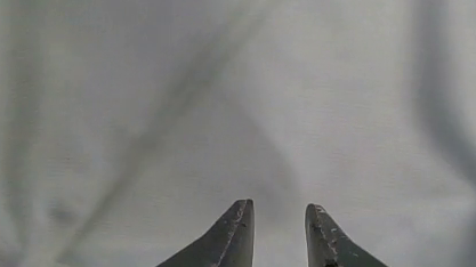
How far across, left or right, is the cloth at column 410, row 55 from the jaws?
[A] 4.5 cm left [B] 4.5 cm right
B

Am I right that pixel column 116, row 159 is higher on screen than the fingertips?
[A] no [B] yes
B

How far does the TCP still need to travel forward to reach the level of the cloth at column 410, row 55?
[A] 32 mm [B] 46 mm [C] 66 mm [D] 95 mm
B

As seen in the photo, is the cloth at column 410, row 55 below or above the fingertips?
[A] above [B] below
A

